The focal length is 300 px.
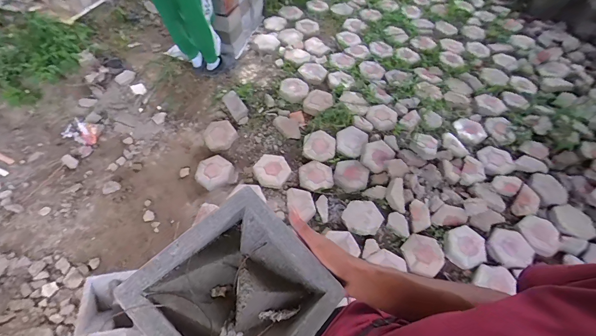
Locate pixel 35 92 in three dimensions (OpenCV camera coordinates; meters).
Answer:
(-1.778, -0.512, 2.031)

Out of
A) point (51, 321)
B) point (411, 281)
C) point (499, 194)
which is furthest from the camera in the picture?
point (499, 194)

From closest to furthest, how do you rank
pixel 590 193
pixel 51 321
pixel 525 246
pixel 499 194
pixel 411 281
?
pixel 411 281 → pixel 51 321 → pixel 525 246 → pixel 499 194 → pixel 590 193

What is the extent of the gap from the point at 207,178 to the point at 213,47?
0.867m

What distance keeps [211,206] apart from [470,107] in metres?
2.064

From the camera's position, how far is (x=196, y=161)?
1944mm

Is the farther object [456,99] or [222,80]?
[456,99]

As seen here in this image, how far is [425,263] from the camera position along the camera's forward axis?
1572 mm

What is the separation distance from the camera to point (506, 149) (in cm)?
214.3

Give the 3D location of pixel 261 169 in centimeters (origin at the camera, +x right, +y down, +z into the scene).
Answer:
(-21.7, 1.0, 176.8)

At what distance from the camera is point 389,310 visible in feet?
1.352

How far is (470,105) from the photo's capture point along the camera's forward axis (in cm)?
236.6

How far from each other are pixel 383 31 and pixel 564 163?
171.0cm

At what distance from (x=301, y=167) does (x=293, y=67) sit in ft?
2.810

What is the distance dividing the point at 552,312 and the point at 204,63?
223.7cm

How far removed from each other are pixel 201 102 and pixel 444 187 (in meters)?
1.654

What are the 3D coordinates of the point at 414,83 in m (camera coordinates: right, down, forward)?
(0.905, -0.662, 2.337)

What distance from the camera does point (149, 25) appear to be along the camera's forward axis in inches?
96.05

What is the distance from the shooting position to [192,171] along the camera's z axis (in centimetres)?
183.0

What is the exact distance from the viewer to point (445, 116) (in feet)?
7.330

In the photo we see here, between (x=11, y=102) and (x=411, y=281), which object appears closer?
(x=411, y=281)

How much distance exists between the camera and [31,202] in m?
1.714

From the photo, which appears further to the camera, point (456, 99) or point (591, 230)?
point (456, 99)
